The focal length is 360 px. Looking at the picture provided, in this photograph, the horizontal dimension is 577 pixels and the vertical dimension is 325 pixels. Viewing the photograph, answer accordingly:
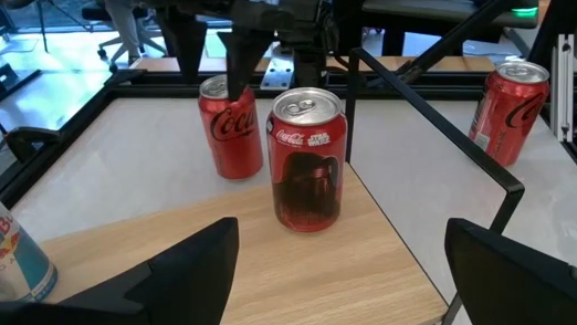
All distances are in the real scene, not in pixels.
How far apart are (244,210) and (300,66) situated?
0.324 metres

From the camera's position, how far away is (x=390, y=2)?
0.797 metres

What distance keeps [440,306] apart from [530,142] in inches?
13.70

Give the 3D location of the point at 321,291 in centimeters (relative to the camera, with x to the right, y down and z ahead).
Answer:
(2.6, 10.3, 28.3)

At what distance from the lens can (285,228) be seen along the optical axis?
33.7 cm

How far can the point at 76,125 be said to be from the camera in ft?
1.871

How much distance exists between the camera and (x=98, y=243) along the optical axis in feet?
1.112

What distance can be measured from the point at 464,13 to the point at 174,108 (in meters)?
0.613

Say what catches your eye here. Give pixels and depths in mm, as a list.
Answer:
- board (262, 270): 302 mm

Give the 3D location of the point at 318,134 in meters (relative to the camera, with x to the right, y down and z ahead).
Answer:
(0.023, -0.021, 0.265)

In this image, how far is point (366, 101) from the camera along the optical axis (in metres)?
0.598

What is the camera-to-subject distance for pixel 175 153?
521 mm

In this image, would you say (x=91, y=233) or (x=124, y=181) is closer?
(x=91, y=233)

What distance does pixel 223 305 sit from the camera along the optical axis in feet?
0.311

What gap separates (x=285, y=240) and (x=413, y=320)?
0.126m

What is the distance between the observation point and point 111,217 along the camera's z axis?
1.405ft

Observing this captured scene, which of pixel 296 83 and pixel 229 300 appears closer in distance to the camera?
pixel 229 300

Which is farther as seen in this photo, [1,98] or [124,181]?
[1,98]
